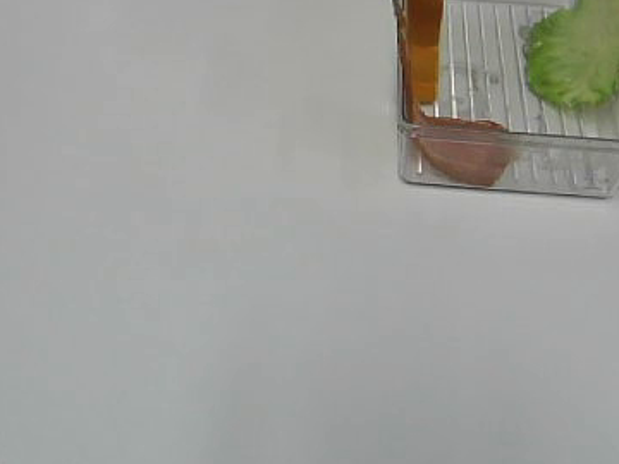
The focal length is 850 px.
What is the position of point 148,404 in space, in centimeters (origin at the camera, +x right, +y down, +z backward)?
(-7.1, 7.6, -38.1)

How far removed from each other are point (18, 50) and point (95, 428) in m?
0.26

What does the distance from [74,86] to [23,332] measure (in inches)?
6.69

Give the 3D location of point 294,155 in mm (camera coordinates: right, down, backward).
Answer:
(-8, -44, -482)

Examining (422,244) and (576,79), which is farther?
(576,79)

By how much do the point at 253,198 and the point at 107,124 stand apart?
0.329ft

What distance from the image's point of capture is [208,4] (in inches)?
22.11

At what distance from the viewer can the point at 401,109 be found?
1.524ft

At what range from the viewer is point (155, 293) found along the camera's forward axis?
418mm

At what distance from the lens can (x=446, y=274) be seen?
43.5 cm

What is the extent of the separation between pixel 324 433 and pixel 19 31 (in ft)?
1.07

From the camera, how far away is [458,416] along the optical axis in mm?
385

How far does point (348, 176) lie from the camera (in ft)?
1.55

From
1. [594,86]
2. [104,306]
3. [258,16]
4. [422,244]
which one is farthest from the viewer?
[258,16]

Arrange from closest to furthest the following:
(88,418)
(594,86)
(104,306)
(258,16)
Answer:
(88,418) → (104,306) → (594,86) → (258,16)

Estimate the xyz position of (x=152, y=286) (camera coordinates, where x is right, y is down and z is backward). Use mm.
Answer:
(-78, 27, -421)

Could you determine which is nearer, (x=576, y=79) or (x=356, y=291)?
(x=356, y=291)

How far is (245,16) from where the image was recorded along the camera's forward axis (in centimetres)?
55.6

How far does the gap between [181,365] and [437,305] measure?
0.421 ft

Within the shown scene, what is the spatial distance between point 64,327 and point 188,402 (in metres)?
0.07

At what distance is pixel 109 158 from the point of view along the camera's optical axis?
471mm

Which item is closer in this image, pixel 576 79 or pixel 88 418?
pixel 88 418

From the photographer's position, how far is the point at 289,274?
1.410 feet
